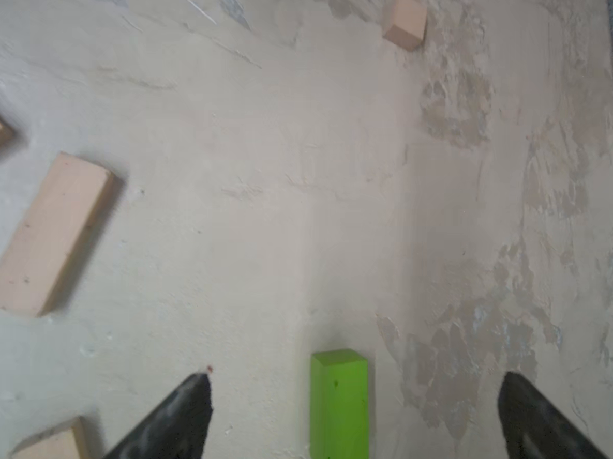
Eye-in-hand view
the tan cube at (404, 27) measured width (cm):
3.5
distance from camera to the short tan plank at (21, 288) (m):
0.167
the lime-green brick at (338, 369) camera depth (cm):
21.3
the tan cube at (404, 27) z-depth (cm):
28.0
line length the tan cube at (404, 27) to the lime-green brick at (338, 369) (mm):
241
